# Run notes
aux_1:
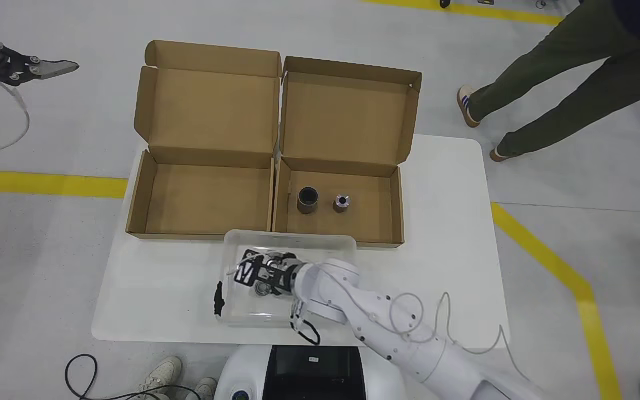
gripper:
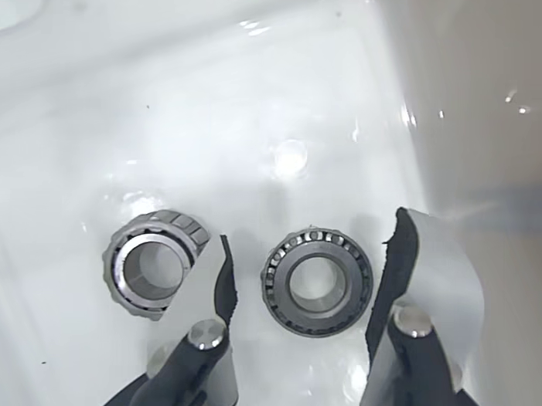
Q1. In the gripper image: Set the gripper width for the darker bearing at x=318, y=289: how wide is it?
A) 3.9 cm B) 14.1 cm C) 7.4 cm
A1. A) 3.9 cm

